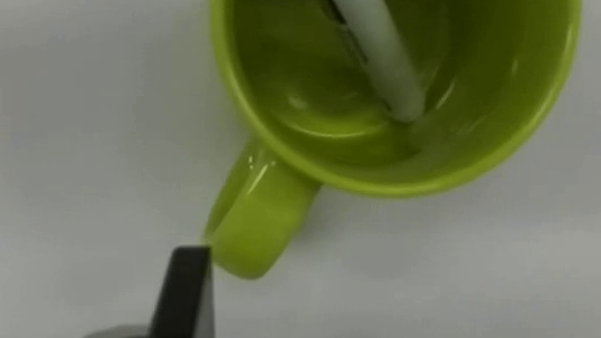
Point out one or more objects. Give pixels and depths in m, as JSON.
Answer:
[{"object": "marker", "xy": [368, 22], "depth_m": 0.215}]

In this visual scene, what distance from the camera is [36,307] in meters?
0.27

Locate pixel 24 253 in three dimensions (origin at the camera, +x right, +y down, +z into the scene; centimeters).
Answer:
(-9.2, 2.8, 27.0)

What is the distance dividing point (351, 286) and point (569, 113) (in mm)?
97

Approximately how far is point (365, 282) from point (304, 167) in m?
0.10

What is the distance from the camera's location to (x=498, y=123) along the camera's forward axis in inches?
8.46

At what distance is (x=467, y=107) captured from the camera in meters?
0.25

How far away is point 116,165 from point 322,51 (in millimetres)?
78

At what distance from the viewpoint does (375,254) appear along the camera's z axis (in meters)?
0.28

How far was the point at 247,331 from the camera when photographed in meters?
0.28

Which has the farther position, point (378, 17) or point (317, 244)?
point (317, 244)

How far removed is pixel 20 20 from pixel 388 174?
132 mm

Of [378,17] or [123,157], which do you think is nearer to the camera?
[378,17]

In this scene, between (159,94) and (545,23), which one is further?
(159,94)

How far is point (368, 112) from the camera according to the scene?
0.903 ft

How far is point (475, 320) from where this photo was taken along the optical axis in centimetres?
28.9

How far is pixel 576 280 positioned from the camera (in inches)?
11.47

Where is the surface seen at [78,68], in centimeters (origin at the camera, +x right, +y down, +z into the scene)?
(-7.3, -3.3, 26.7)
